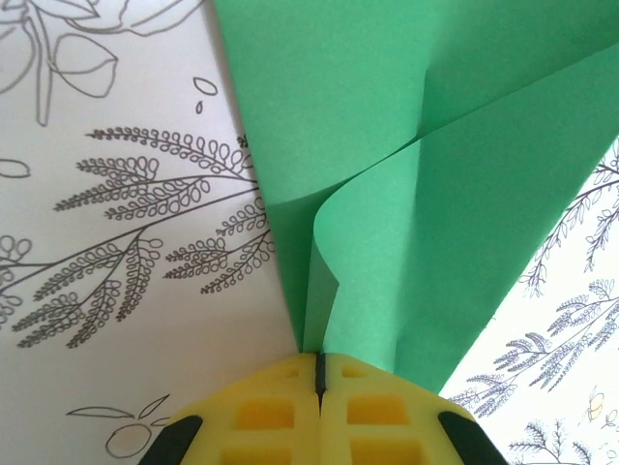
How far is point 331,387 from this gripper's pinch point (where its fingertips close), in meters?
0.02

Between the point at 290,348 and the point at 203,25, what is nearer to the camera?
the point at 203,25

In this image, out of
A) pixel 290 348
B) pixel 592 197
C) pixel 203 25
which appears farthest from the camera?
pixel 592 197

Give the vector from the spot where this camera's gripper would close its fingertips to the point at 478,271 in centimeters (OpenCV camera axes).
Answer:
(4.0, -2.5, 0.1)

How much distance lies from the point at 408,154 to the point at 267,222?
0.119 ft

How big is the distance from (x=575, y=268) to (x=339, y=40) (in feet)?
0.39

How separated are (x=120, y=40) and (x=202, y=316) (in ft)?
0.17

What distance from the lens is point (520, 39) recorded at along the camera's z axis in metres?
0.09

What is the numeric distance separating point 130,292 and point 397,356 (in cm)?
7.0

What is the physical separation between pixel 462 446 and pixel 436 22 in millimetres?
83

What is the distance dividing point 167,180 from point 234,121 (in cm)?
1.7

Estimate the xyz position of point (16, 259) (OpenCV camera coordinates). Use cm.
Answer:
(-5.0, 0.4, 6.3)

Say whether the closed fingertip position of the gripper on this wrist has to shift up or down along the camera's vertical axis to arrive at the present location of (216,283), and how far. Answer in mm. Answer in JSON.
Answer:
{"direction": "up", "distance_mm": 24}

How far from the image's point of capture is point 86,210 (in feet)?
0.22

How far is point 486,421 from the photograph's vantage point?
0.13 metres

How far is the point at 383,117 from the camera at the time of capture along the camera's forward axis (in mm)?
83

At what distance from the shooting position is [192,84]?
6.9 cm

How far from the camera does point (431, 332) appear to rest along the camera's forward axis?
0.10 meters

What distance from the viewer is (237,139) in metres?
0.07

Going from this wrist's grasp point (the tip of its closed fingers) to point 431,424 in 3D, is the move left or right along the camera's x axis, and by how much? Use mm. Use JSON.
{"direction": "right", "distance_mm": 17}

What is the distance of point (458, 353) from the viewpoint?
0.343 ft

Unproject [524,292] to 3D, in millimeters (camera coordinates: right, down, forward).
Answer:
(70, 19, 124)

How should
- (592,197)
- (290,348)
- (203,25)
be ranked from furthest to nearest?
(592,197) → (290,348) → (203,25)

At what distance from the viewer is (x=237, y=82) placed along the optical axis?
0.233ft

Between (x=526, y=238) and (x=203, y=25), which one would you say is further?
(x=526, y=238)

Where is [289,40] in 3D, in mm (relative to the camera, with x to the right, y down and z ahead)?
(-4, -37, 71)

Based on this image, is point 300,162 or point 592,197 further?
point 592,197
